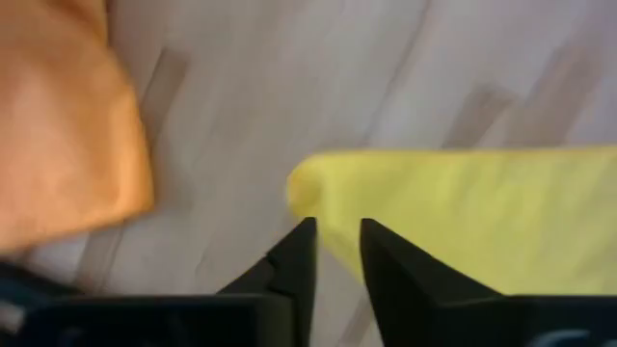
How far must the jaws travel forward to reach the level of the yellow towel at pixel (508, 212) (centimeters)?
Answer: 11.8 cm
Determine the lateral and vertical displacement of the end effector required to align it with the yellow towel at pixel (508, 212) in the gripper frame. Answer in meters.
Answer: 0.141 m right, 0.051 m down
